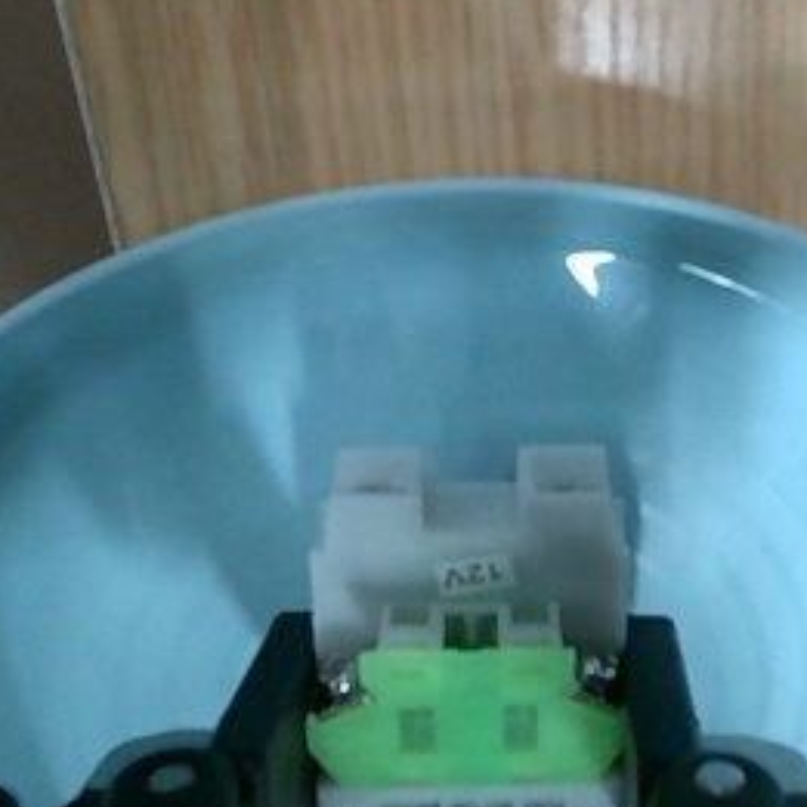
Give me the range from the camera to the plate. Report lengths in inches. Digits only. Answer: 6.1
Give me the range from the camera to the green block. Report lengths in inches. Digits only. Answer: 5.3
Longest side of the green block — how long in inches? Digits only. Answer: 1.4
